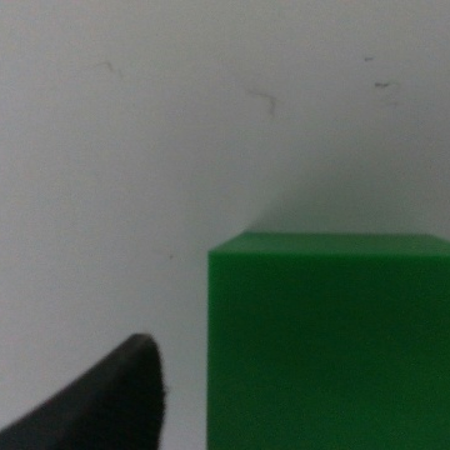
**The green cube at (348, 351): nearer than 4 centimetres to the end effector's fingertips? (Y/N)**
Y

